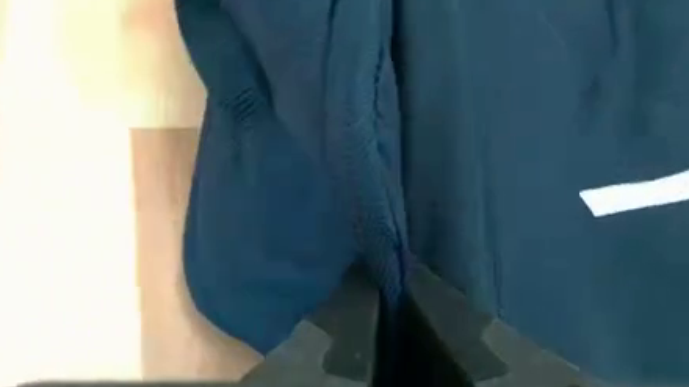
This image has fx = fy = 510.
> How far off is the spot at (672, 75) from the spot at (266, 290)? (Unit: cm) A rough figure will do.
21 centimeters
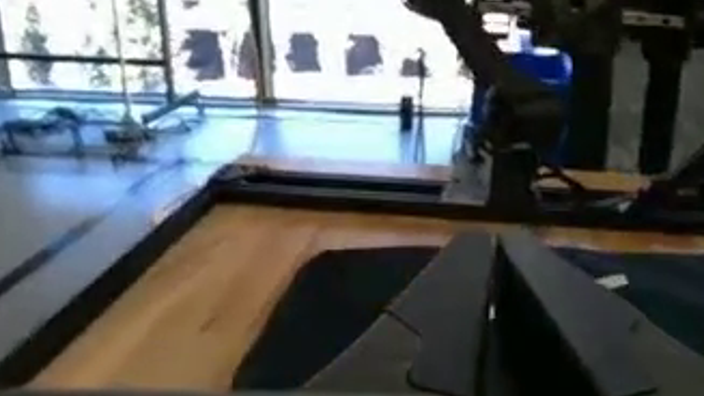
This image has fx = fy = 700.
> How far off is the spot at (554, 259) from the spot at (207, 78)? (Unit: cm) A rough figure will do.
365 centimeters
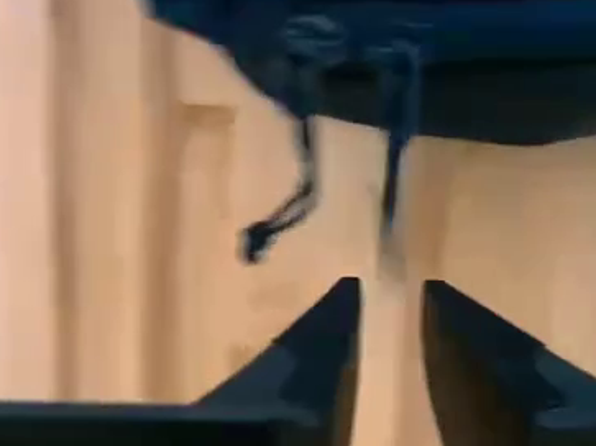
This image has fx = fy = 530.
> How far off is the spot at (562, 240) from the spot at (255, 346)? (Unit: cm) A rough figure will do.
14 centimeters
